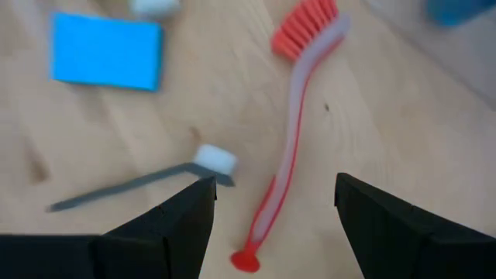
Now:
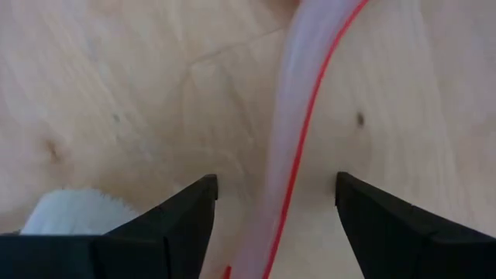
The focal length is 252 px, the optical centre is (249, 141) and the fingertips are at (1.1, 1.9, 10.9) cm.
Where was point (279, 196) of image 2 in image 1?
[292, 143]
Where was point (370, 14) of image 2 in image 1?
[326, 65]
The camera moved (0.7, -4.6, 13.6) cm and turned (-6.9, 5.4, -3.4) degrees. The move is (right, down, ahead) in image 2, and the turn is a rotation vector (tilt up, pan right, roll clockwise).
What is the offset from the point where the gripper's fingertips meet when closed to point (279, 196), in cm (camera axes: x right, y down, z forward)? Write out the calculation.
In image 1: (292, 143)
Lens distortion: small
Without the rotation = (292, 143) rotated by (6.9, -5.4, 3.4) degrees = (269, 115)
Parallax in y = 115 - 196 = -81 px
Pixels from centre = 115 - 141 = -26 px
Depth = (focal length · move down - pixels from centre · move ahead) / parallax = (252 · (-4.6) - (-26) · 13.6) / (-81) = (-1159.2 - (-353.6)) / (-81) = -805.6 / (-81) = 9.9 cm
Right of the camera = (x - centre x) · depth / focal length = (279 - 249) · 9.9 / 252 = 1.2 cm
Down from the camera = (y - centre y) · depth / focal length = (196 - 141) · 9.9 / 252 = 2.2 cm
Offset = (right, down, depth) - fingertips = (1.2, 2.2, 9.9) - (1.1, 1.9, 10.9) = (0.1, 0.3, -1.0) cm
Would the fingertips close on that exact spot? yes
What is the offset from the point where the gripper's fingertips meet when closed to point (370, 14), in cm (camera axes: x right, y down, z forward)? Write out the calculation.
In image 1: (326, 65)
Lens distortion: small
Without the rotation = (326, 65) rotated by (6.9, -5.4, 3.4) degrees = (309, 37)
Parallax in x = 309 - 370 = -61 px
Pixels from centre = 309 - 249 = 60 px
Depth = (focal length · move right - pixels from centre · move ahead) / parallax = (252 · 0.7 - 60 · 13.6) / (-61) = (176.4 - 816) / (-61) = -639.6 / (-61) = 10.5 cm
Right of the camera = (x - centre x) · depth / focal length = (370 - 249) · 10.5 / 252 = 5.0 cm
Down from the camera = (y - centre y) · depth / focal length = (14 - 141) · 10.5 / 252 = -5.3 cm
Offset = (right, down, depth) - fingertips = (5.0, -5.3, 10.5) - (1.1, 1.9, 10.9) = (3.9, -7.2, -0.4) cm
Would the fingertips close on that exact spot? no
